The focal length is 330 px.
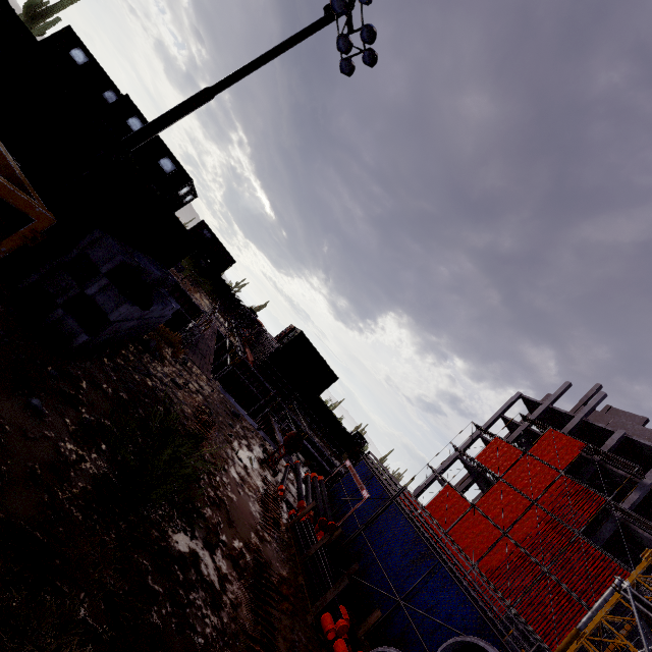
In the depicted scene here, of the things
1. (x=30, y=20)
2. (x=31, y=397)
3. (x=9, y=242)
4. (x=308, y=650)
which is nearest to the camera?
(x=9, y=242)

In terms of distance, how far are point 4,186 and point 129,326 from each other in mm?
4163

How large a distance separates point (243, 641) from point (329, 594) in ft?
6.80

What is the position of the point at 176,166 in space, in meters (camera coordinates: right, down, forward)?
(-10.10, -10.79, 22.06)

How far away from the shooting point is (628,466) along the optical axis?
29.1 meters

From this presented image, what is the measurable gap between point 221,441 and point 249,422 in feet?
12.8

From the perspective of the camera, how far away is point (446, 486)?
3703 cm

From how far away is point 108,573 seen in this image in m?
3.10

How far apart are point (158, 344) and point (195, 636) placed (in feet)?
22.9

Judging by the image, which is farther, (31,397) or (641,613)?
(641,613)

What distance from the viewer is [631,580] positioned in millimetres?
15070

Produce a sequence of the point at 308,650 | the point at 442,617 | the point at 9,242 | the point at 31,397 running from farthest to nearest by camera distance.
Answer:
the point at 442,617 → the point at 308,650 → the point at 31,397 → the point at 9,242

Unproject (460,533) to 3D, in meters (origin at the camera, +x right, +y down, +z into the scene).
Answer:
(13.28, 20.39, 32.06)

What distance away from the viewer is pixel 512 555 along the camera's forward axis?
28078 mm

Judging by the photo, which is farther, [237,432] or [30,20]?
[30,20]

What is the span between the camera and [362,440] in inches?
1496

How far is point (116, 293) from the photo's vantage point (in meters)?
5.15

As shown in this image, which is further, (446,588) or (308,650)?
(446,588)

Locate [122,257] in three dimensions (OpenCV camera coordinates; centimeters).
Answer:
(-320, -108, 512)

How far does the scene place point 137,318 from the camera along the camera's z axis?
248 inches

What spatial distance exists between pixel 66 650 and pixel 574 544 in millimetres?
38587

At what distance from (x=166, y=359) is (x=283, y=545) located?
5416mm

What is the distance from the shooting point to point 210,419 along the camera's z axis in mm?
8289
